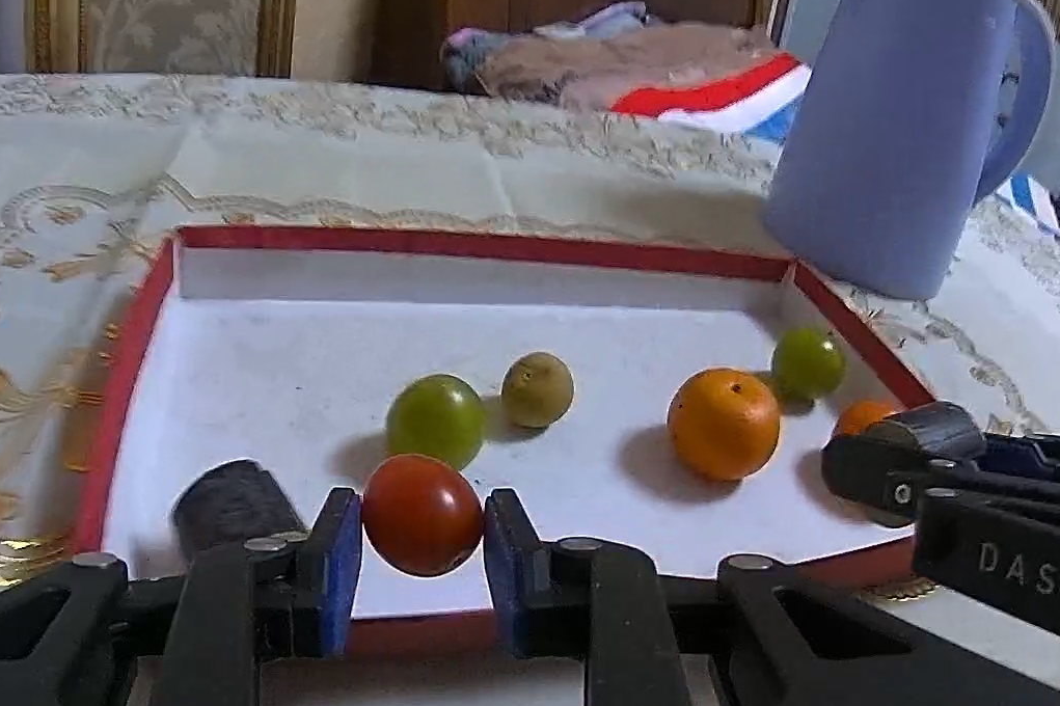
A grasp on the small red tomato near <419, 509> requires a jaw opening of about 1.0 inches.
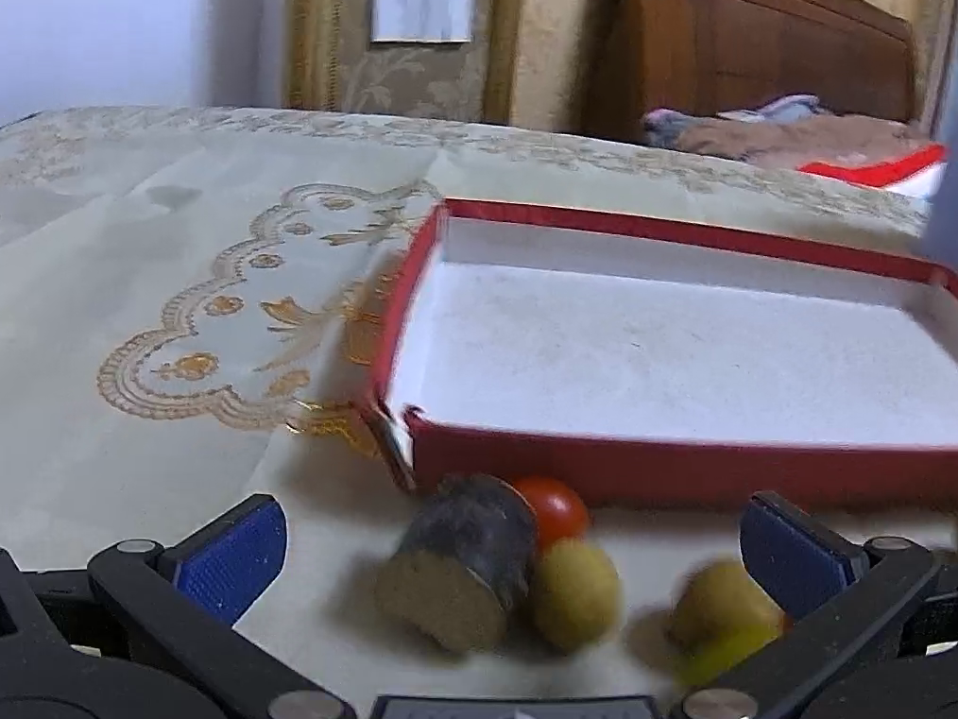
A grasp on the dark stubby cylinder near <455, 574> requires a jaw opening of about 1.3 inches.
